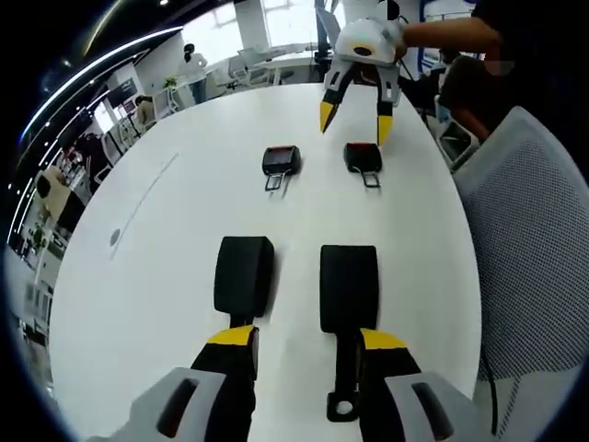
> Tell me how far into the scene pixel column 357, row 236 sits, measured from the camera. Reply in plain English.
About 203mm from the camera.
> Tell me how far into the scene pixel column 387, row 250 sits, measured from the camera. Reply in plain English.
About 190mm from the camera.
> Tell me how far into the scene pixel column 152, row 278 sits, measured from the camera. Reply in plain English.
About 201mm from the camera.
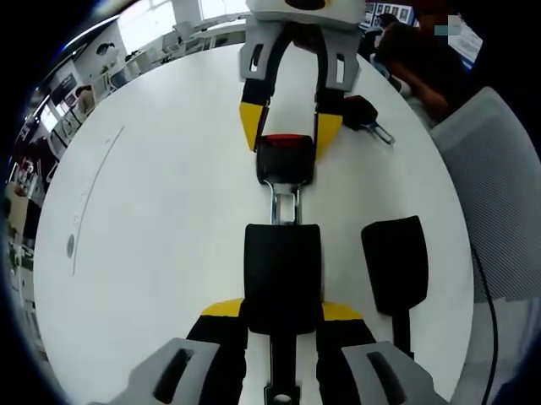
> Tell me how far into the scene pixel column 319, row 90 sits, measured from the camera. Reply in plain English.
About 122mm from the camera.
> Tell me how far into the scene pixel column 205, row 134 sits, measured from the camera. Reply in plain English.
About 198mm from the camera.
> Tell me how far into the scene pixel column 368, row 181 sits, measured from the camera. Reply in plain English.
About 173mm from the camera.
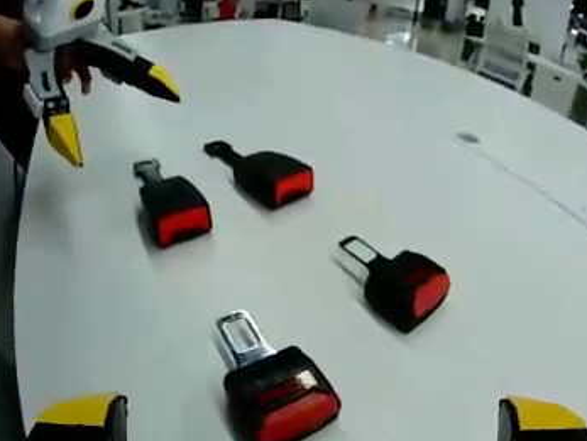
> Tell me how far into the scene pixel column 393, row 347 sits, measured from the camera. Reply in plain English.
About 221mm from the camera.
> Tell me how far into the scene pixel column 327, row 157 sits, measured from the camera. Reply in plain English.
About 421mm from the camera.
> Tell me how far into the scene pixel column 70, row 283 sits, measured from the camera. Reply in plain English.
About 245mm from the camera.
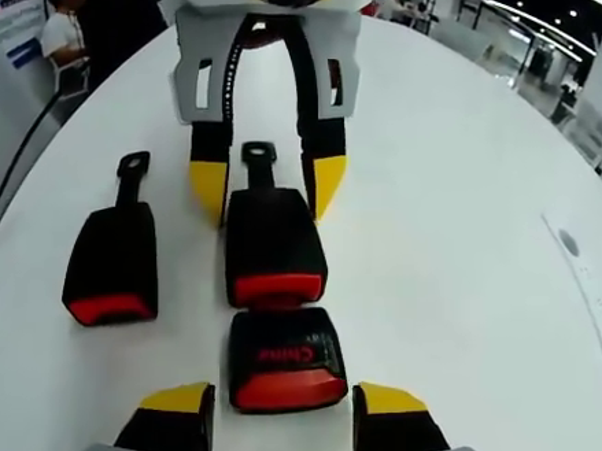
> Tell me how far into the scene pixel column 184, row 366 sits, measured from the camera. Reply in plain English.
About 129mm from the camera.
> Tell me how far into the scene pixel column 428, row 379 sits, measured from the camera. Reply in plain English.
About 142mm from the camera.
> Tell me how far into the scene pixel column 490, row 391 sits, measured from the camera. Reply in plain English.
About 137mm from the camera.
